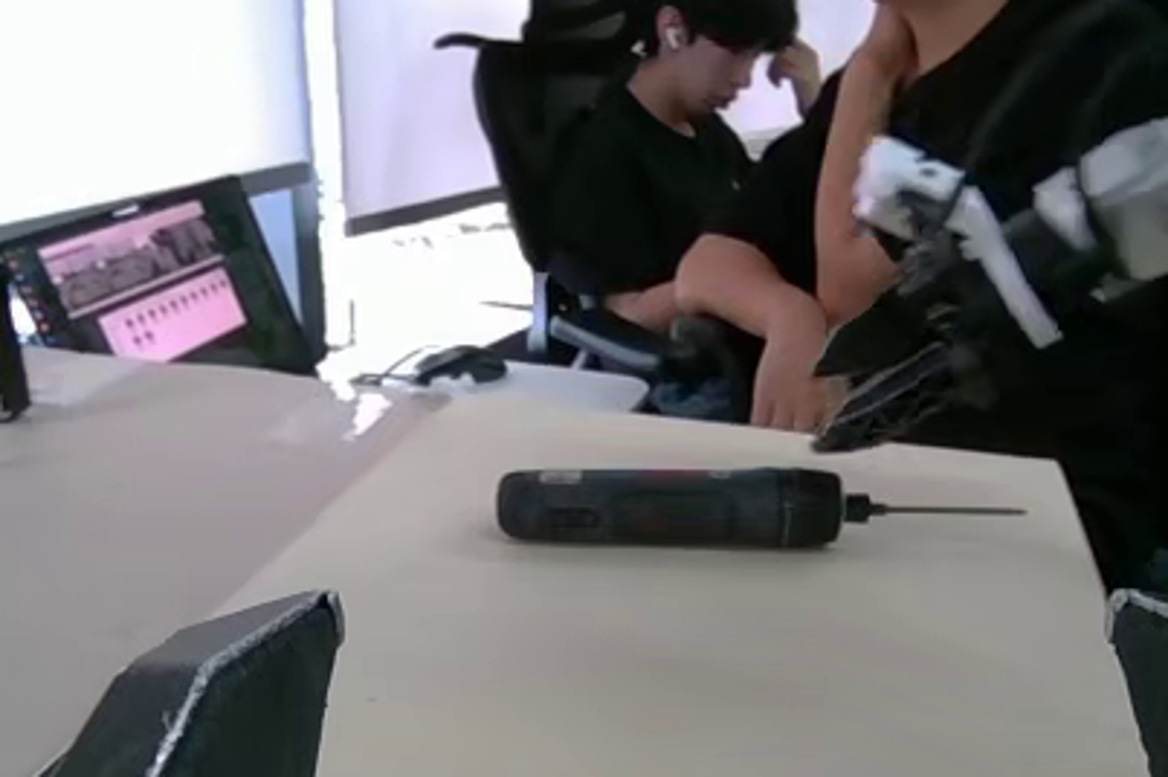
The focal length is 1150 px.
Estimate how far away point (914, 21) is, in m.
0.93
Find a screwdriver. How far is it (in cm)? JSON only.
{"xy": [546, 505], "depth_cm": 57.0}
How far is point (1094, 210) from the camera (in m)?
0.47
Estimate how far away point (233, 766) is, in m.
0.08
